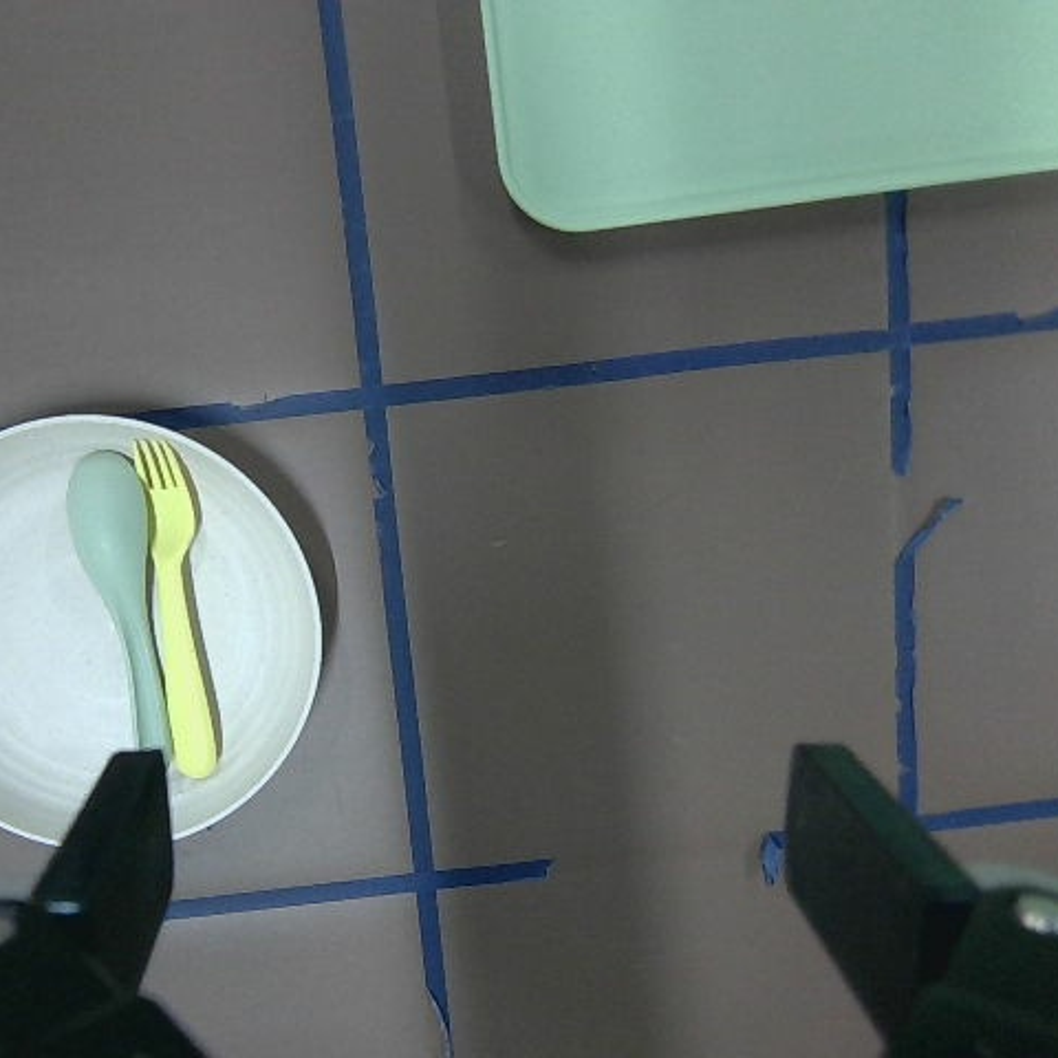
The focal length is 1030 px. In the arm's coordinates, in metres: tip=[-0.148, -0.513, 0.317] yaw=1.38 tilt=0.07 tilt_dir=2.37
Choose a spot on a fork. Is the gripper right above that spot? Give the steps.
Fork: pixel (159, 468)
Where the gripper would land: (414, 510)
Offset right in the picture ≈ -0.111 m
Offset up in the picture ≈ 0.022 m
Picture right, in the arm's axes = (cos(yaw), sin(yaw)) = (cos(1.38), sin(1.38)) = (0.190, 0.982)
Picture up, in the arm's axes = (-sin(yaw), cos(yaw)) = (-0.982, 0.190)
Move = offset right × picture right + offset up × picture up = -0.111 × (0.190, 0.982) + 0.022 × (-0.982, 0.190) = (-0.043, -0.105) m
Goal = tip + move = (-0.148, -0.513) + (-0.043, -0.105) = (-0.191, -0.618) m
Distance to move = √((-0.043)² + (-0.105)²) = 0.113 m
Lined up (within 0.02 m)? 0.113 ≥ 0.02, so no
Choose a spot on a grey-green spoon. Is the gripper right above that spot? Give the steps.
Grey-green spoon: pixel (106, 501)
Where the gripper would land: (414, 510)
Offset right in the picture ≈ -0.135 m
Offset up in the picture ≈ 0.009 m
Picture right, in the arm's axes = (cos(yaw), sin(yaw)) = (cos(1.38), sin(1.38)) = (0.190, 0.982)
Picture up, in the arm's axes = (-sin(yaw), cos(yaw)) = (-0.982, 0.190)
Move = offset right × picture right + offset up × picture up = -0.135 × (0.190, 0.982) + 0.009 × (-0.982, 0.190) = (-0.034, -0.131) m
Goal = tip + move = (-0.148, -0.513) + (-0.034, -0.131) = (-0.182, -0.644) m
Distance to move = √((-0.034)² + (-0.131)²) = 0.135 m
Lined up (within 0.02 m)? 0.135 ≥ 0.02, so no
